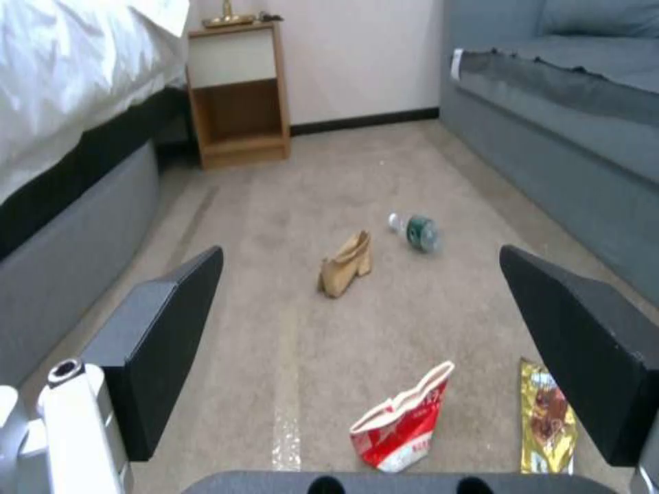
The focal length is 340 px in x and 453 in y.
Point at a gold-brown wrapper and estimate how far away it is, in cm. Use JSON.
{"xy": [547, 429], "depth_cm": 47.2}
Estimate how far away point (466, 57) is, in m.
1.324
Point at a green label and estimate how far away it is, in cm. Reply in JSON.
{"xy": [417, 231], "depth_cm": 84.3}
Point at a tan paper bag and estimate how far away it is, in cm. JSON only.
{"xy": [345, 263], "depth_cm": 79.5}
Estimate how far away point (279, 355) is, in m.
0.648
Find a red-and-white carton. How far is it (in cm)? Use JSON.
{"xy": [401, 427], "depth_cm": 46.0}
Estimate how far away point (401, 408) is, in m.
0.458
